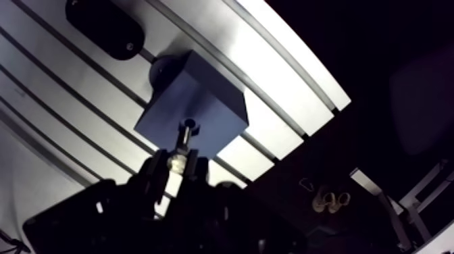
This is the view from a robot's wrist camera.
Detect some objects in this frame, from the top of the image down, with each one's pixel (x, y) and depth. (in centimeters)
- black oval device: [102, 21]; 22.7 cm
- blue box: [188, 87]; 20.5 cm

